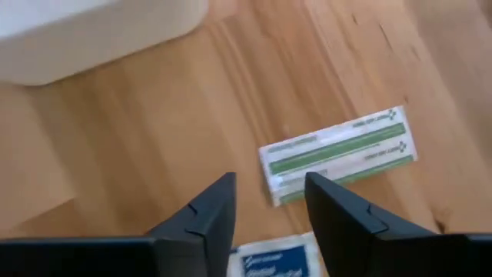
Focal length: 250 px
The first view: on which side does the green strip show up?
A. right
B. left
A
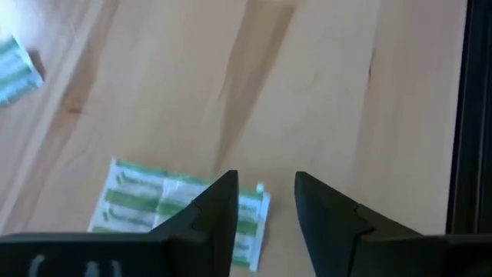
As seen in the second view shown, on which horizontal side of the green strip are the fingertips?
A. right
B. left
A
